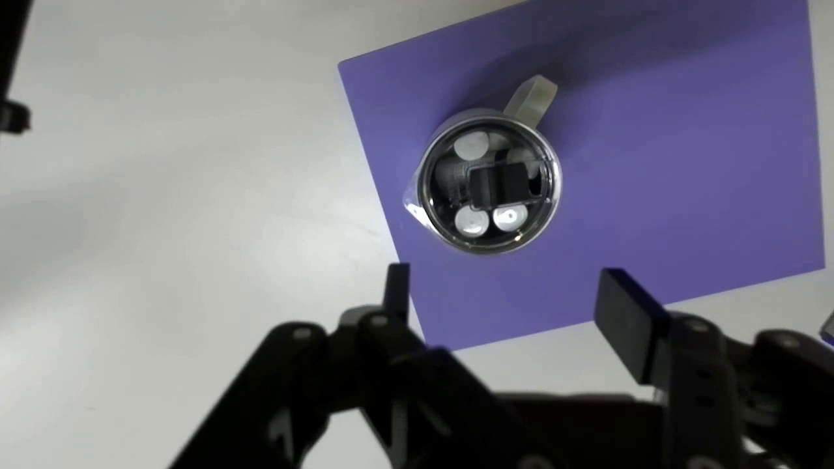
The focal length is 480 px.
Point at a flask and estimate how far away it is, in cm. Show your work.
Location: (472, 221)
Endpoints: (457, 248), (542, 76)
Span in the image = √((542 − 457)² + (248 − 76)²) = 192 px
Actual span ≈ 12.2 cm
Depth = focal length × actual span / span in the image = 480 × 12.2 / 192 = 30.5 cm
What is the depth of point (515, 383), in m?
0.443
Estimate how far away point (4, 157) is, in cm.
40.0
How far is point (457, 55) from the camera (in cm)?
35.5
